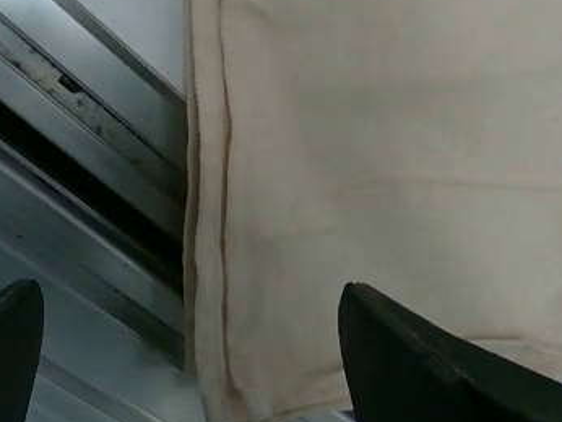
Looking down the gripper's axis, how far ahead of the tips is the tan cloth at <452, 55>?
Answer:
Roughly 6.8 centimeters.
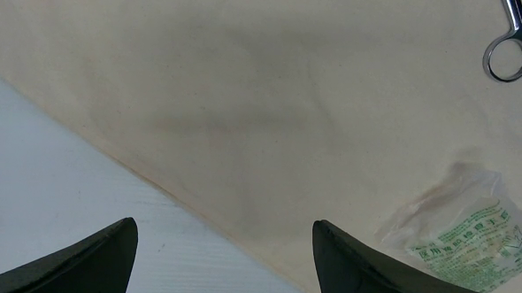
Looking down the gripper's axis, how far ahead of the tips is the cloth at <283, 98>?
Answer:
Roughly 11.3 centimeters.
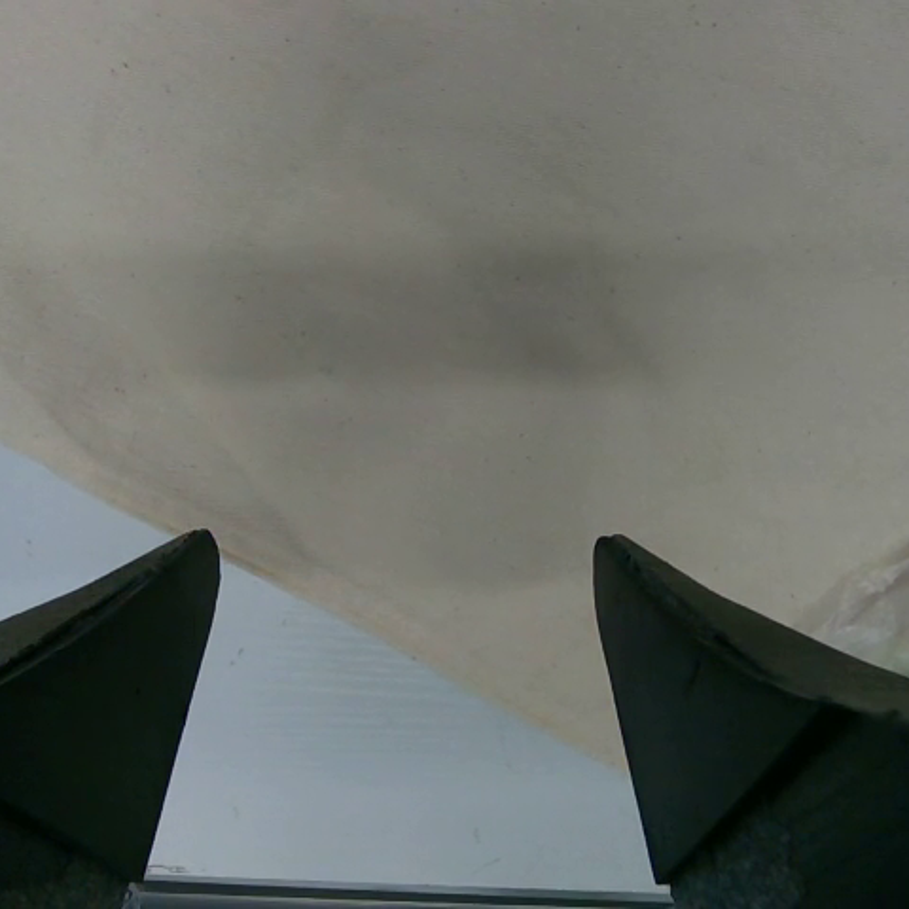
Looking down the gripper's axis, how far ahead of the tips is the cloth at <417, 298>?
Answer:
Roughly 6.9 centimeters.
